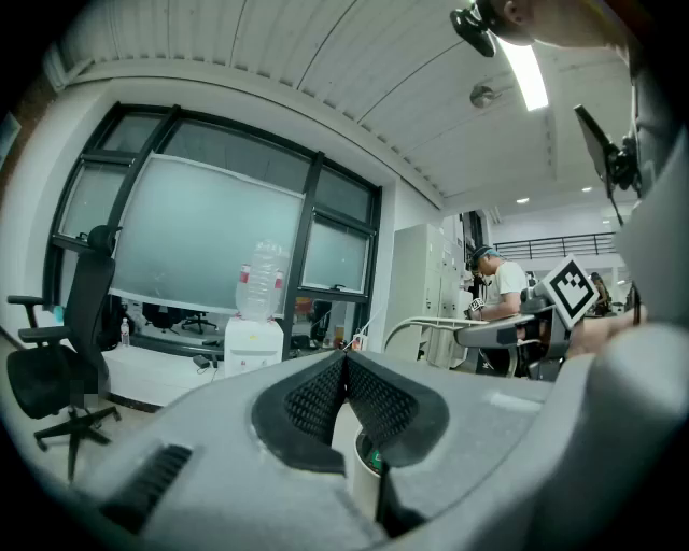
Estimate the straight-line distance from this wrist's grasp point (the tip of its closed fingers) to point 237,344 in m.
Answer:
0.857

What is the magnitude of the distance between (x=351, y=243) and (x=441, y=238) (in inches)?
40.30

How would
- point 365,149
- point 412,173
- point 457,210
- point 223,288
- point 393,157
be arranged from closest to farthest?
point 223,288 → point 365,149 → point 393,157 → point 412,173 → point 457,210

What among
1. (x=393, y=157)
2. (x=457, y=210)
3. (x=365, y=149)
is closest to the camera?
(x=365, y=149)

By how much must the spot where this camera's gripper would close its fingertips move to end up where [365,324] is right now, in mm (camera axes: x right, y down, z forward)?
(237, 563, 1772)

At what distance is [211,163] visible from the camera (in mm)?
1084

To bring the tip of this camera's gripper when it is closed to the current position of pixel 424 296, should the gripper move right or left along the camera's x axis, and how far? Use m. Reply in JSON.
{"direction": "right", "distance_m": 0.707}

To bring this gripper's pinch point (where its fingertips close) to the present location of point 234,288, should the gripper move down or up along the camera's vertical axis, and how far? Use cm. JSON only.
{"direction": "down", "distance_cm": 8.3}

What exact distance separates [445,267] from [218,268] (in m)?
2.191

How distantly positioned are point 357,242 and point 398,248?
19.80 inches

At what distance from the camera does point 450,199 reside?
2.428 meters

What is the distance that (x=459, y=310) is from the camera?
1.751 m

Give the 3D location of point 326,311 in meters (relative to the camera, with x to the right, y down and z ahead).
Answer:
(-0.228, 0.482, 1.987)

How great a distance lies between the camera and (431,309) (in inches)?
55.30

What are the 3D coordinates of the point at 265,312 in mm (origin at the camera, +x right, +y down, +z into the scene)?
(-431, 215, 817)

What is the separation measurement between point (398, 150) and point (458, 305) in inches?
83.71

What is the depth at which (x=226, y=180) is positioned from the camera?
3.795 feet

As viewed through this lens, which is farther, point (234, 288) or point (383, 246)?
point (383, 246)

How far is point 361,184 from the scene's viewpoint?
207.7 cm

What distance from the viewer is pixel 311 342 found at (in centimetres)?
177.9

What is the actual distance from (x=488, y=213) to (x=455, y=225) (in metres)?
4.939

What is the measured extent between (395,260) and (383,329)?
0.757m

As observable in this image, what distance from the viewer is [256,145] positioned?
4.305ft

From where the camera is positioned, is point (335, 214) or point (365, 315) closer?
point (335, 214)

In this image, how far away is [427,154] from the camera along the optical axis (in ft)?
5.638

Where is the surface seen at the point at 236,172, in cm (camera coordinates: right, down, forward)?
(-100.6, -93.2, 120.0)

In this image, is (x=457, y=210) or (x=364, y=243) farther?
(x=457, y=210)
